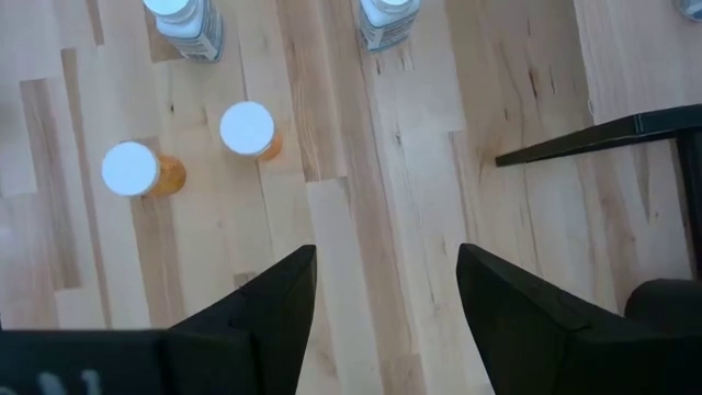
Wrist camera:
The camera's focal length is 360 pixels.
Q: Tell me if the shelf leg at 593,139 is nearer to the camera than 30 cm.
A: Yes.
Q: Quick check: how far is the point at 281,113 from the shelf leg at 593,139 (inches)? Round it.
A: roughly 11 in
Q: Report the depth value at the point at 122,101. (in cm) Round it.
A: Roughly 36 cm from the viewpoint.
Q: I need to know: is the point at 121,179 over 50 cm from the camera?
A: No.
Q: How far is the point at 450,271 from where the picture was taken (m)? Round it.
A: Around 0.37 m.
